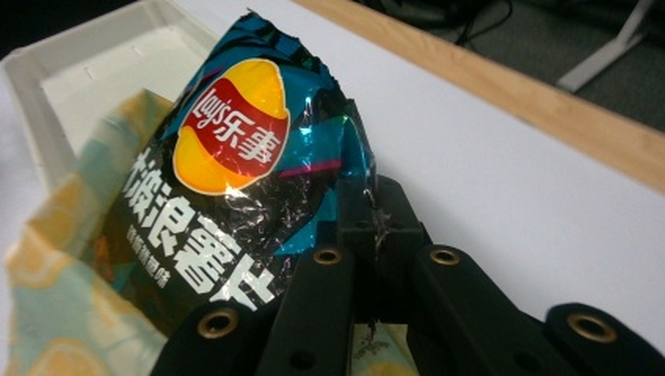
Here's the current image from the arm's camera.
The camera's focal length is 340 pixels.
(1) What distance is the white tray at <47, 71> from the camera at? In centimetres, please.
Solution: Approximately 42.2 centimetres
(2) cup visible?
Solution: No
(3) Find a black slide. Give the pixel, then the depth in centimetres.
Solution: Black slide not visible
